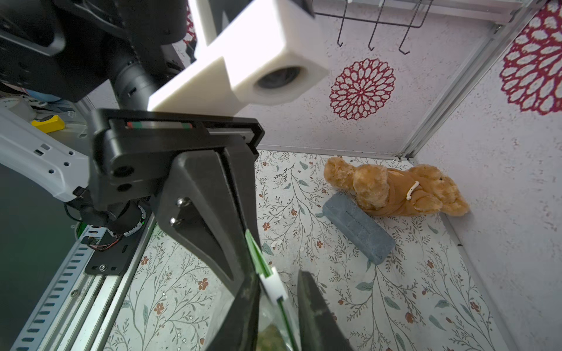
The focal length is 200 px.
Considering the gripper fingers open to 2 inches, is the grey block at (360, 228) narrow enough to fit between them?
=> no
the spot where the brown teddy bear at (414, 192) is: what camera-relative move (left/right, up/down, forward/back) gets the grey block at (360, 228) there? Use inches. A rough figure will do. Count left and up and forward as positive.
=> [-4, 3, -1]
